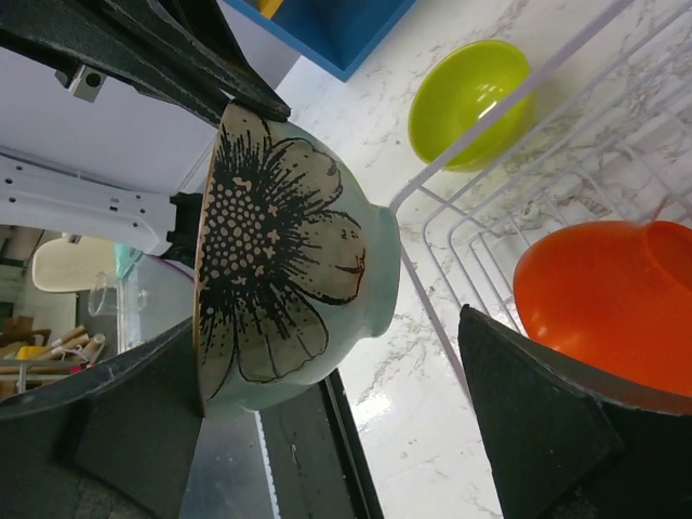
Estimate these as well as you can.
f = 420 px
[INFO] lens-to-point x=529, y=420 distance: 94 millimetres.
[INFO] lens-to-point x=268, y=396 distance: 125 millimetres.
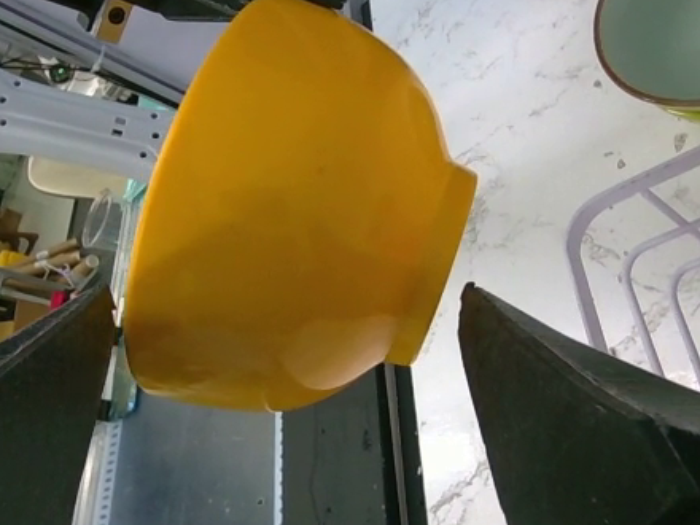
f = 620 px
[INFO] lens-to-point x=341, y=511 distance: 471 millimetres.
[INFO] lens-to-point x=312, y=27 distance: 131 millimetres.
